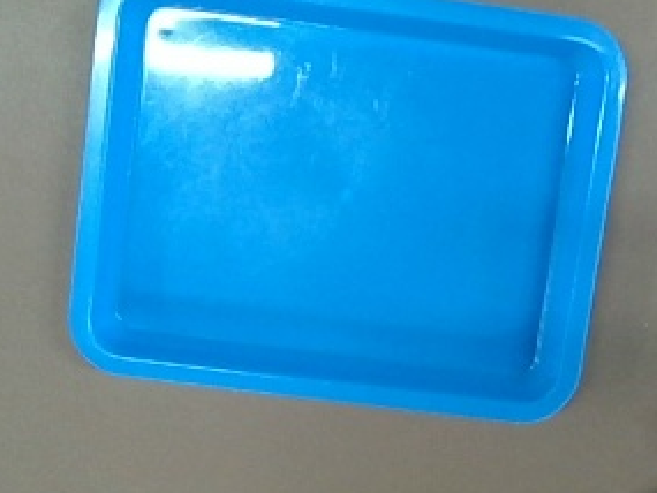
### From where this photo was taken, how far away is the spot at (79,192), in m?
Around 0.600 m.

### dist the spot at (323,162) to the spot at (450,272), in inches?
Around 4.4 in.

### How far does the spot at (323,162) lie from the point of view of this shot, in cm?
Around 59.3 cm.

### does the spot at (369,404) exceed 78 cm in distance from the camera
No.

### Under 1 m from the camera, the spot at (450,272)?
Yes.

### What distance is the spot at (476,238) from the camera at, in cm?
Around 59.7 cm.

